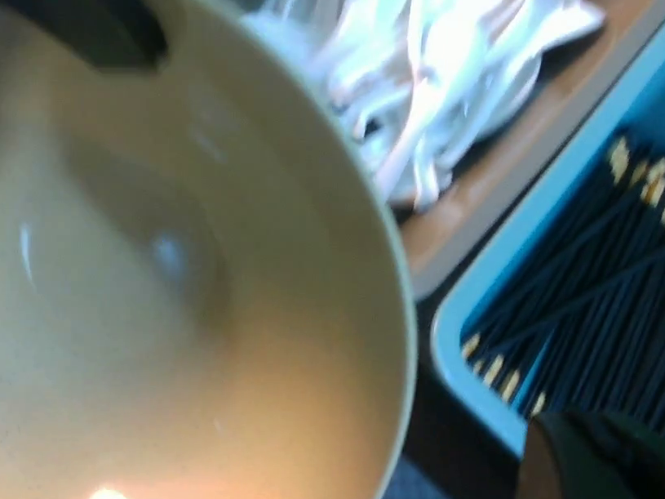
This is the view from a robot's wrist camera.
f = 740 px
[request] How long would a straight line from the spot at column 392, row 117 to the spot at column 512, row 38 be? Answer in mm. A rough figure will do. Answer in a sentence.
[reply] I get 96 mm.
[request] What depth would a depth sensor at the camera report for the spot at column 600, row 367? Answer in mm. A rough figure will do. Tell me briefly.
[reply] 491 mm or so.
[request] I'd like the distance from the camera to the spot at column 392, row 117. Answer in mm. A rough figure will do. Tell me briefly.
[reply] Approximately 449 mm.
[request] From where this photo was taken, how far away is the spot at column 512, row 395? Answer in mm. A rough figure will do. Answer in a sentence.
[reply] I'd estimate 466 mm.
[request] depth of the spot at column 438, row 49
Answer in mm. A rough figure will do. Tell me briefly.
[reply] Around 441 mm.
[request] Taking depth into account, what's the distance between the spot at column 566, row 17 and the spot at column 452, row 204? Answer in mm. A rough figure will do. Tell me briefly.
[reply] approx 157 mm
